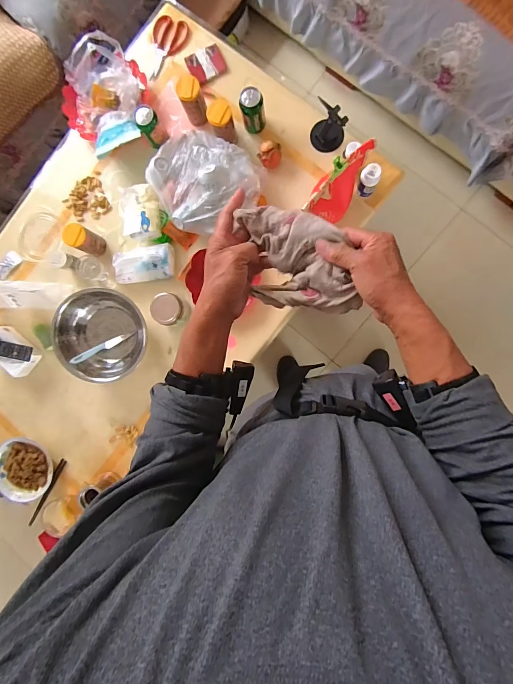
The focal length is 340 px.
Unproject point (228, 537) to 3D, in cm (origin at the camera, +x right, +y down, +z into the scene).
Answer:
(-1.9, 13.4, 23.7)

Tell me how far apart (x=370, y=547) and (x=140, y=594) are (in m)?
0.152

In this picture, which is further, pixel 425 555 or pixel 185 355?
pixel 185 355

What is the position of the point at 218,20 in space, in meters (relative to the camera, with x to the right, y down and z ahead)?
(-0.144, -1.229, 1.313)

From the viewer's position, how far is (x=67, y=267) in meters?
1.003

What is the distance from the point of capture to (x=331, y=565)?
8.22 inches

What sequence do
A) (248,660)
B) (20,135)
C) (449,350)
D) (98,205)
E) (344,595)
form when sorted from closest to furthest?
1. (248,660)
2. (344,595)
3. (449,350)
4. (98,205)
5. (20,135)

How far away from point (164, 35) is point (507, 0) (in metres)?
0.968

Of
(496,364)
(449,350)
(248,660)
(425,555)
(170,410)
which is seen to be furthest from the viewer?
(496,364)

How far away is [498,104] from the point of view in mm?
997

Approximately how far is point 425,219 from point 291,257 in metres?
1.285

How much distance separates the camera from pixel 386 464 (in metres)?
0.325

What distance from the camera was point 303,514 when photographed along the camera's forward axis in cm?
25.8

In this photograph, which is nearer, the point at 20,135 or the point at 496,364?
the point at 20,135

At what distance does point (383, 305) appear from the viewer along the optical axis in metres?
0.387

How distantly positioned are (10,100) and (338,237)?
4.607ft

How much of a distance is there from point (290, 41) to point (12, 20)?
1017 millimetres

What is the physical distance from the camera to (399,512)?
26.3 cm

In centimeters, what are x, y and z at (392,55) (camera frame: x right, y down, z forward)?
(43.8, -92.7, 111.2)

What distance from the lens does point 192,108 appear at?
95.4 centimetres

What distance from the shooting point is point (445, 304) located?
5.106ft

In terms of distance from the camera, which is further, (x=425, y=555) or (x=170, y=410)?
(x=170, y=410)

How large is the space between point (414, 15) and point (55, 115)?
1.238 meters
